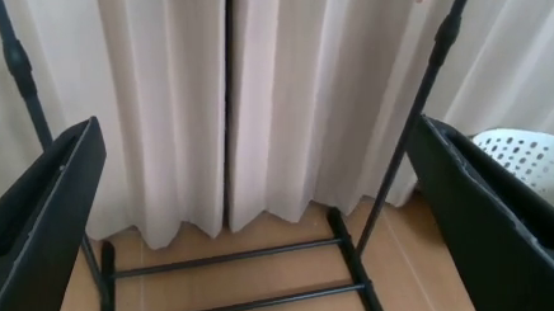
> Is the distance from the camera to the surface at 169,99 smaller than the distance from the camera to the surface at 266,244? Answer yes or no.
Yes
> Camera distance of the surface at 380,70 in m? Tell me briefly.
1.056 m from the camera.
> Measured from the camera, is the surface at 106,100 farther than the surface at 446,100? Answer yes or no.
No
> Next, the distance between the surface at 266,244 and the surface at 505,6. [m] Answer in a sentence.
That's roughly 0.926 m.
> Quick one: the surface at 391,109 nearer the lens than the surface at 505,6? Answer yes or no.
No
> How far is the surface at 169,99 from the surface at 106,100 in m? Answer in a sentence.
My estimate is 0.152 m.
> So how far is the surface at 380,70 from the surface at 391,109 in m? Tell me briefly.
0.240 m
